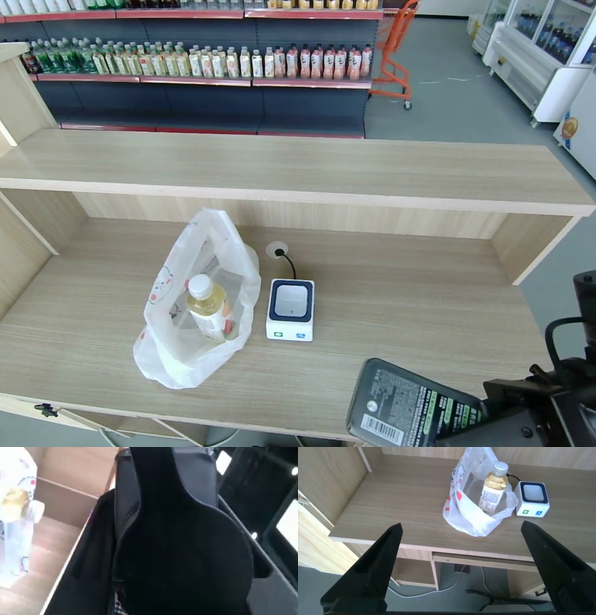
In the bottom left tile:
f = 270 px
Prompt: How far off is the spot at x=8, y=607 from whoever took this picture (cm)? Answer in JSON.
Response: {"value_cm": 60.9}

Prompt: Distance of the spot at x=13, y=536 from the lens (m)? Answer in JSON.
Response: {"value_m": 0.564}

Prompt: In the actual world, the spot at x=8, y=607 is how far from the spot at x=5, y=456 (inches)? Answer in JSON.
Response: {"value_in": 13.6}

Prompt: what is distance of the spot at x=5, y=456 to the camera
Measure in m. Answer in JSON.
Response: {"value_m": 0.484}

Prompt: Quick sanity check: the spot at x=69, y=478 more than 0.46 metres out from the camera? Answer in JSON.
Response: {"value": true}

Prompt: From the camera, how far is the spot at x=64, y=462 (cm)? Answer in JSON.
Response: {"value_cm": 91.0}

